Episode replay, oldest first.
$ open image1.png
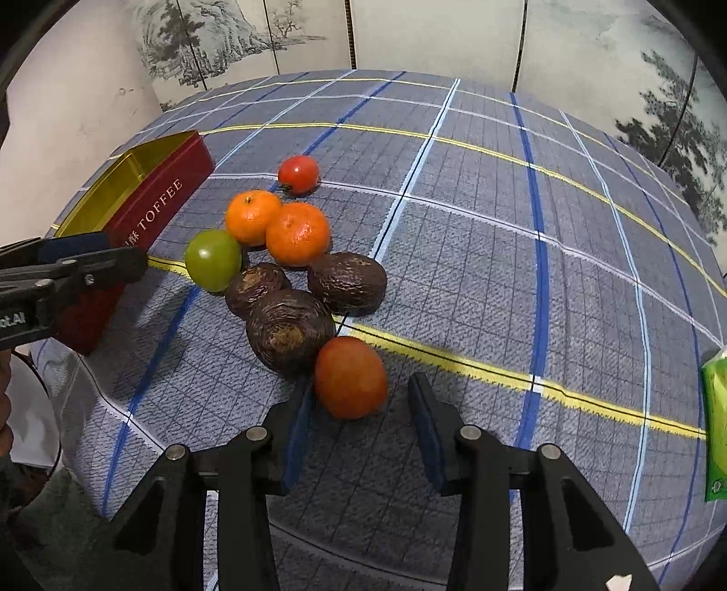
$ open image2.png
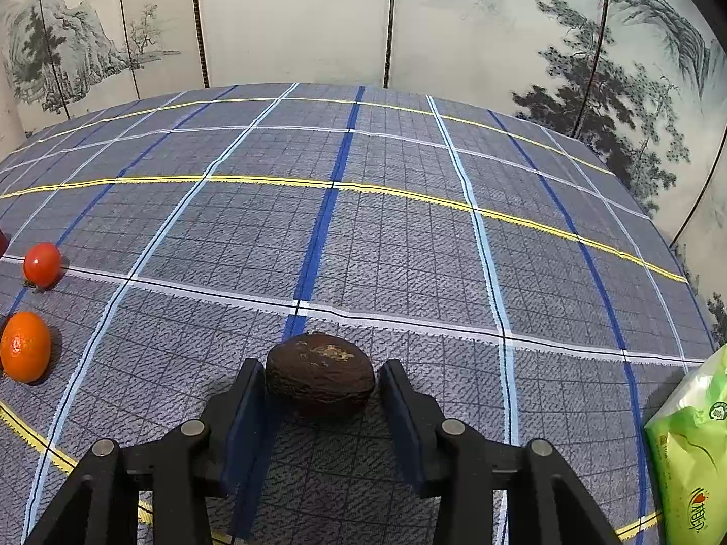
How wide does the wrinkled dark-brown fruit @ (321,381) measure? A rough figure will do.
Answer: 37 millimeters.
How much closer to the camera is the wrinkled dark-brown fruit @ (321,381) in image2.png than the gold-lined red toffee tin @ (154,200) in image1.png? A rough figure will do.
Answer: 77 millimeters.
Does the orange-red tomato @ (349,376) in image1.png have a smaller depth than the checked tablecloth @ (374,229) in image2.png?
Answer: Yes.
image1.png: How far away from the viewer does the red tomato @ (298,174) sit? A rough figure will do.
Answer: 180 millimeters.
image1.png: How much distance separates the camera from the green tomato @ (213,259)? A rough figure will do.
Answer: 137 millimeters.
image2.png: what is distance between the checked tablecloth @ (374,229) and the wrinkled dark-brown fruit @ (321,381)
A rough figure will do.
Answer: 111 millimeters.
